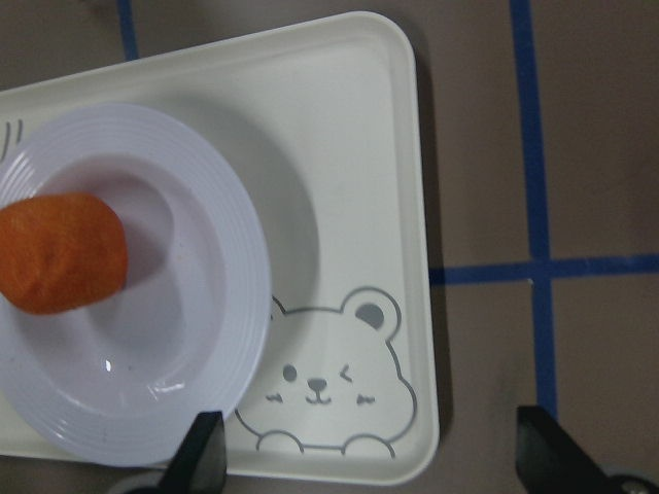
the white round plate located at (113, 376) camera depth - 320 millimeters.
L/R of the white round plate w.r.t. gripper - Left.
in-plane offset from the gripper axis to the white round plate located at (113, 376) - Left: 160 millimeters; down: 43 millimeters.
